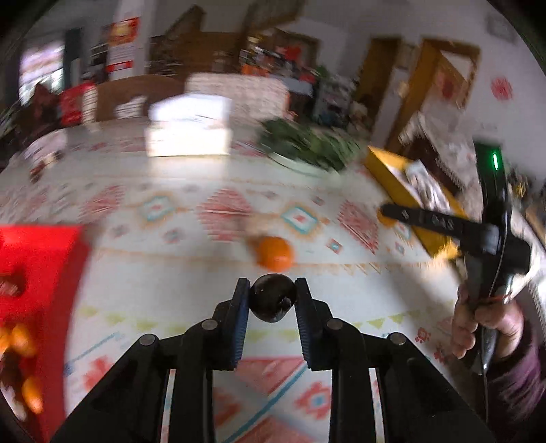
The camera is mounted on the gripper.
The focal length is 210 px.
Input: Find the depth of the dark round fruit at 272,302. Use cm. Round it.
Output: The dark round fruit at 272,302 sits about 11 cm away.
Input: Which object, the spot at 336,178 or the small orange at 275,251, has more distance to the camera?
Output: Probably the spot at 336,178.
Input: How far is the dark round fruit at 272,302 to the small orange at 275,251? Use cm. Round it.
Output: Somewhere around 8 cm.
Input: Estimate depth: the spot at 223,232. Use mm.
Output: The camera is 226 mm from the spot at 223,232.
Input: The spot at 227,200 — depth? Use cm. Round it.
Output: Estimated at 27 cm.
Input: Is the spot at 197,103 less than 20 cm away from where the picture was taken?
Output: no
